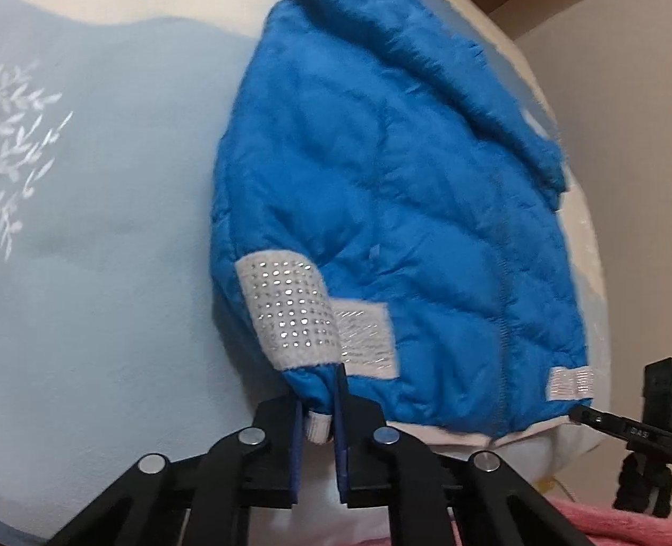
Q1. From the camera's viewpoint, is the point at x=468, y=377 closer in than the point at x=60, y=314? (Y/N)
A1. N

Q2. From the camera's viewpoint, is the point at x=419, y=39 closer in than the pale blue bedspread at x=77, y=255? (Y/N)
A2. N

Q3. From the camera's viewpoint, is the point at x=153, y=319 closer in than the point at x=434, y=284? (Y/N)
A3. Y

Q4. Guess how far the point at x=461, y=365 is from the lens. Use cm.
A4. About 17.8cm

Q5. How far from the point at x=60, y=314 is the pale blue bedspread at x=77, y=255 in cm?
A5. About 2.8cm

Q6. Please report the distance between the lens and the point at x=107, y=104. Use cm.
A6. About 13.4cm

